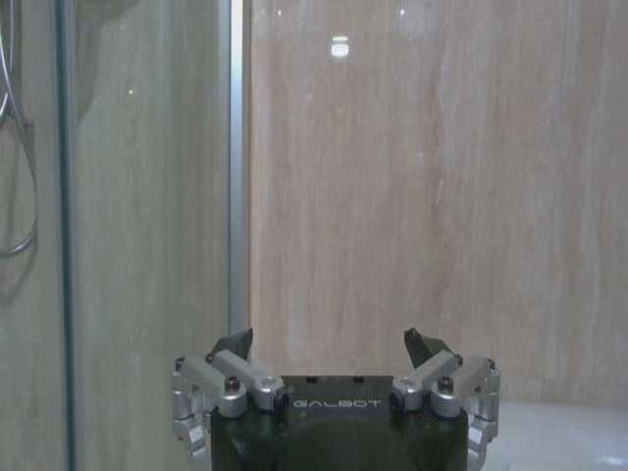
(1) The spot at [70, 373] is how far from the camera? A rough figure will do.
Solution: I'd say 64 cm.
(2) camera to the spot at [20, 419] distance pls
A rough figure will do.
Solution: The depth is 63 cm.
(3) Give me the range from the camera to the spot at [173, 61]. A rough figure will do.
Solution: The spot at [173, 61] sits about 60 cm away.
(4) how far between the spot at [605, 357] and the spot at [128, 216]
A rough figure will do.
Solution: The distance is about 91 cm.
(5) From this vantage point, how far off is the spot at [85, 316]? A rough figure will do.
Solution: The depth is 63 cm.
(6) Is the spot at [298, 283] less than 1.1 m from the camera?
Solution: Yes.
